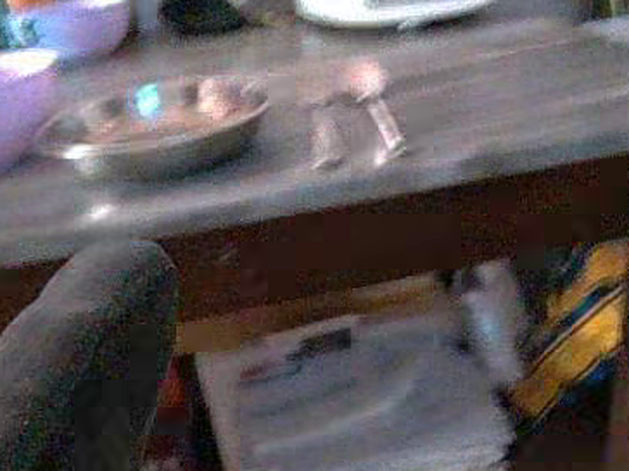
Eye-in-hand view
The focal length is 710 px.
Measure the spot at (204, 406) to the spot at (362, 413), straight line. Measure in mm. Answer in JSON. -> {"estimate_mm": 278}
The spot at (83, 309) to the spot at (617, 104), how far (mm)? Answer in JSON. -> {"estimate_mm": 449}
Quick one: the spot at (52, 408) nearer the lens than the spot at (412, 399)? Answer in JSON. -> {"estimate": true}
I'd like to know which is nearer the camera: the spot at (617, 104) or the spot at (362, 413). Answer in JSON. -> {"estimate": "spot at (617, 104)"}
Camera distance of the spot at (83, 309) (mm)? Answer in JSON. -> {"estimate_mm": 79}
How far apart, point to point, are the spot at (52, 408) and the spot at (489, 357) (mm)? Answer in JSON. -> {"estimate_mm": 959}
Estimate depth: the spot at (489, 357). Measure in mm. Answer in JSON. -> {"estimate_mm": 971}
What depth does the camera see the spot at (204, 406) at (mm)? Answer in JSON. -> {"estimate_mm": 1040}
